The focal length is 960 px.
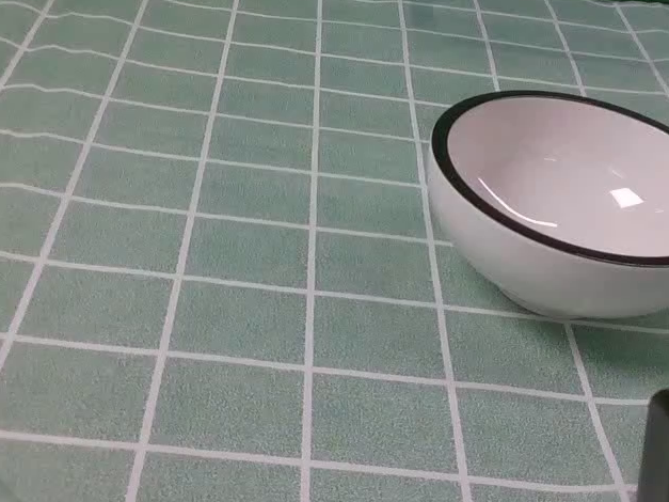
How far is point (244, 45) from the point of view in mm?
495

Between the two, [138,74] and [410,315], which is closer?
[410,315]

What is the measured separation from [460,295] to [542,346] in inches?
1.42

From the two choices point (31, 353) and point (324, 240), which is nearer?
point (31, 353)

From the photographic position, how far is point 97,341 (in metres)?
0.315

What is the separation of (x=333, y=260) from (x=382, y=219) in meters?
0.036

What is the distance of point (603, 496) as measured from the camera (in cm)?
29.4

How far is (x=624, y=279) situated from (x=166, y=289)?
6.08 inches

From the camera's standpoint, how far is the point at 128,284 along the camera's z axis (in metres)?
0.338

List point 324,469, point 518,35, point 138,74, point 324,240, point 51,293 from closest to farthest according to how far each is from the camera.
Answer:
point 324,469, point 51,293, point 324,240, point 138,74, point 518,35

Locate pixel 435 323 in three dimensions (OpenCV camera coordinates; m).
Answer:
(0.036, 0.026, 0.346)

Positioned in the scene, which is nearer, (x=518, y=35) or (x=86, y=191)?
(x=86, y=191)

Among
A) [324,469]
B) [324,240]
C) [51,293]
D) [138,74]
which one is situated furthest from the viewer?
[138,74]

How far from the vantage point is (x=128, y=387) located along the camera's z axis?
0.990ft

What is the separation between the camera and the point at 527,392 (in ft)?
1.063

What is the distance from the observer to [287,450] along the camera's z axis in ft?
0.955

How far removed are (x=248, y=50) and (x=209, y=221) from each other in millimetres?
149

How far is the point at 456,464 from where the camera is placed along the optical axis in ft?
0.970

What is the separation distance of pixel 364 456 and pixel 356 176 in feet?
0.502

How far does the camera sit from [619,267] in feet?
0.985

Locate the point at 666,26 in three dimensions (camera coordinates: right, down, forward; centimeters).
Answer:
(20.9, -14.2, 60.1)

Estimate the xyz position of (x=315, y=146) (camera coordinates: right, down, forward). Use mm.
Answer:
(-9, -46, 428)

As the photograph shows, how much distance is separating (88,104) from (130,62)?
1.77 inches
